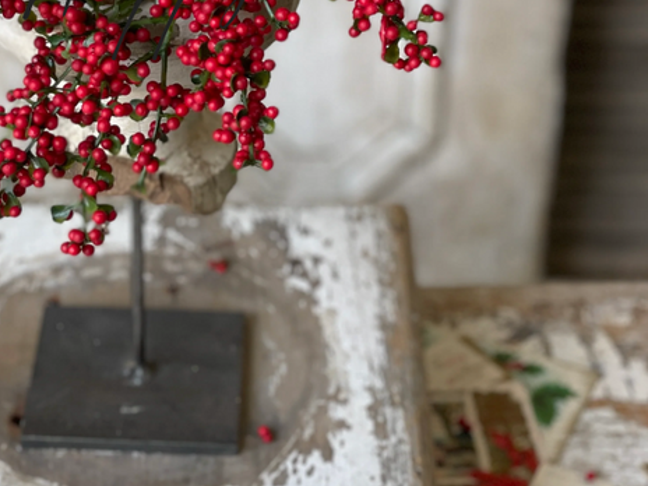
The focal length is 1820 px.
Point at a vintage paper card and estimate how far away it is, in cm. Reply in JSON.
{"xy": [546, 395], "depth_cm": 85.6}
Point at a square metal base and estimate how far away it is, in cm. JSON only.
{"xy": [130, 408], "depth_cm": 76.8}
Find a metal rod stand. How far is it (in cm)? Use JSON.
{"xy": [137, 298], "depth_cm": 77.1}
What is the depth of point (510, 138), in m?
1.106
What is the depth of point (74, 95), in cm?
63.1
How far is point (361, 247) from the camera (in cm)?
85.2
